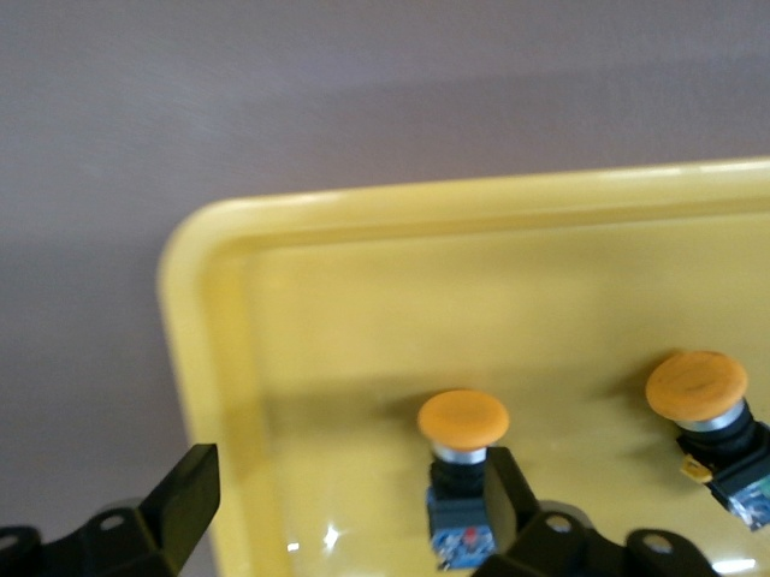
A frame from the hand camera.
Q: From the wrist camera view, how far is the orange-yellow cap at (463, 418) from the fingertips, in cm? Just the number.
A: 6
